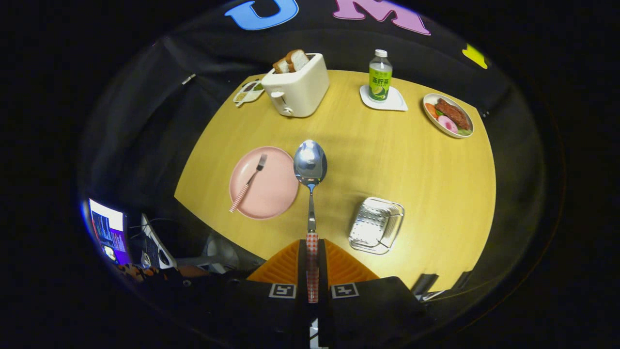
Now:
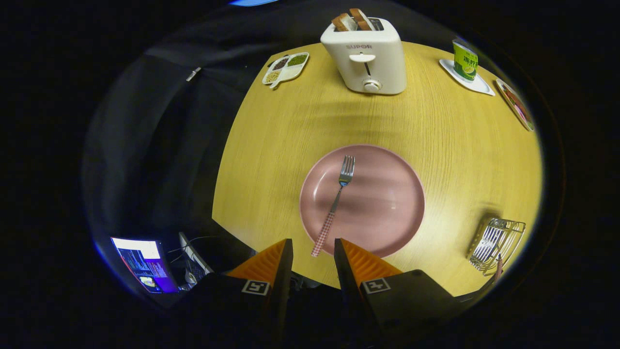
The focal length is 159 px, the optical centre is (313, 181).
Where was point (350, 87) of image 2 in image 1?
[278, 111]
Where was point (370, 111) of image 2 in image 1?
[286, 129]
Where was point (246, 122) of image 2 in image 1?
[214, 129]
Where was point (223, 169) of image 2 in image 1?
[191, 160]
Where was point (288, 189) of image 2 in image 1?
[227, 175]
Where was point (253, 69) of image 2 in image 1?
[232, 85]
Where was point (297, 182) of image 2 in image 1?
[232, 171]
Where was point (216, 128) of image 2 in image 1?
[193, 129]
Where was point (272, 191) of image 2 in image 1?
[217, 176]
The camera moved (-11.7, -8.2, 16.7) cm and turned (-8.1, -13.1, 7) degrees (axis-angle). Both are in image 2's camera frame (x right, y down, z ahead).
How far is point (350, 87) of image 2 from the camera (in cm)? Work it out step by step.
Match in image 1: (278, 111)
Lens distortion: too large to triangulate
Estimated depth ≈ 26.8 cm
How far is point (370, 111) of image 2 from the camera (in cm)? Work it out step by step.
Match in image 1: (286, 129)
Lens distortion: too large to triangulate
Estimated depth ≈ 26.7 cm
